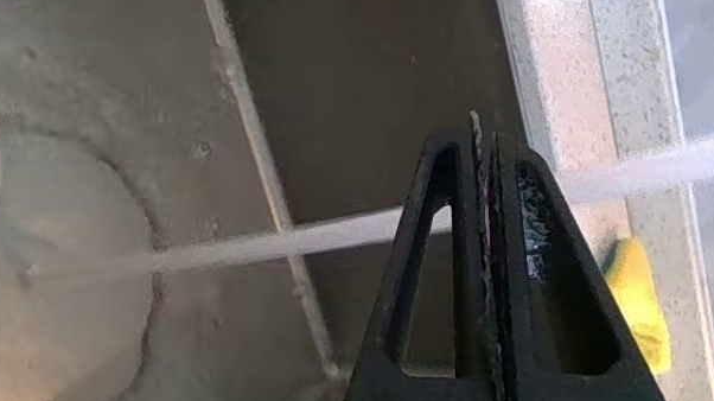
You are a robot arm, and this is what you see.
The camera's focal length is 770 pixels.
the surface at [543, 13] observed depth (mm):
462
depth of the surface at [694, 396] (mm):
592
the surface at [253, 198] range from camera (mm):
555
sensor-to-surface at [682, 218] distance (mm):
557
